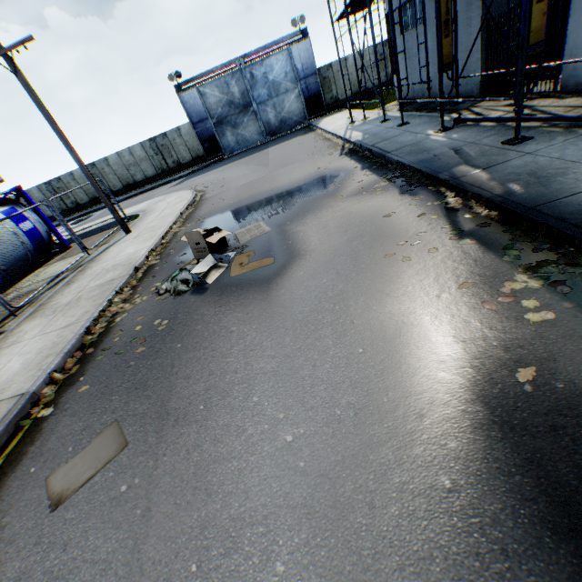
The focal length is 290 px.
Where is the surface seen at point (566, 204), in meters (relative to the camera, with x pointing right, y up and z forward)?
(3.61, 1.13, 3.80)

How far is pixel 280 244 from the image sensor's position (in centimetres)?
638

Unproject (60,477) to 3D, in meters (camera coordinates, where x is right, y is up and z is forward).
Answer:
(-2.52, -2.04, 3.18)

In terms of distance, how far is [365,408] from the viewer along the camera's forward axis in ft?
8.74

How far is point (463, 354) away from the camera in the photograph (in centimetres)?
278

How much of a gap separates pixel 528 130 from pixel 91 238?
16662 mm

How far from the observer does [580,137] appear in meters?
5.25

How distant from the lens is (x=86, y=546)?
98.3 inches

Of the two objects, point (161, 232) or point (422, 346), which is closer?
point (422, 346)

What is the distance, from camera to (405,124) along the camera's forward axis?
36.4 feet

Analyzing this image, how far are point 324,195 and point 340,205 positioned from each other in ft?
4.04

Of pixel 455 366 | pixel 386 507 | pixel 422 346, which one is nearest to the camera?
pixel 386 507

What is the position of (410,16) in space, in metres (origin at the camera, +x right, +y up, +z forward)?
(5.75, 13.18, 13.99)

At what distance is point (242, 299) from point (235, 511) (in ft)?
10.3

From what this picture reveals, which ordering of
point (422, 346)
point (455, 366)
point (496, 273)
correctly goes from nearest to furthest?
point (455, 366)
point (422, 346)
point (496, 273)

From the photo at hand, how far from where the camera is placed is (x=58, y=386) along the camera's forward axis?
468cm

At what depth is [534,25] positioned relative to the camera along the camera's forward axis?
509 centimetres

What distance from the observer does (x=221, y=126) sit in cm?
2578

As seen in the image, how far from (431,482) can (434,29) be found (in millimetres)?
16859

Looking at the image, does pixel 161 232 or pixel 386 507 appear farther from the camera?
pixel 161 232

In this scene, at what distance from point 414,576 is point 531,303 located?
2.64m

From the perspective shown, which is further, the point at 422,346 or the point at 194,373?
the point at 194,373

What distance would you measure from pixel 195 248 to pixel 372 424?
18.5 ft
